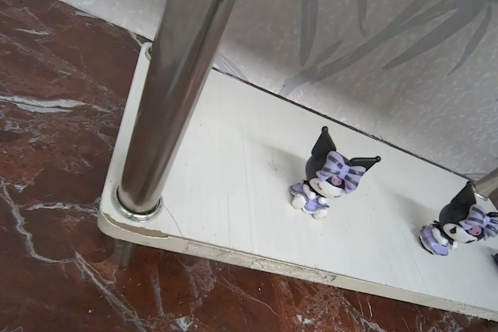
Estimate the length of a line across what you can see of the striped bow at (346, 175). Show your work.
Actual size ≈ 2.7 cm
Opposite edges: (325, 163), (358, 182)
Apparent size = sqrt((358 - 325)^2 + (182 - 163)^2) = 38 px
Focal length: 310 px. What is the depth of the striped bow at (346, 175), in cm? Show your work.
Distance = focal length * actual size / apparent size = 310 * 2.7 / 38 = 22.0 cm
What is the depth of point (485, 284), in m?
0.304
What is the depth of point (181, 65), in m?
0.115
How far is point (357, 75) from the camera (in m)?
0.516
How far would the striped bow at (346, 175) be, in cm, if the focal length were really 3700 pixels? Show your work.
Distance = focal length * actual size / apparent size = 3700 * 2.7 / 38 = 262.9 cm
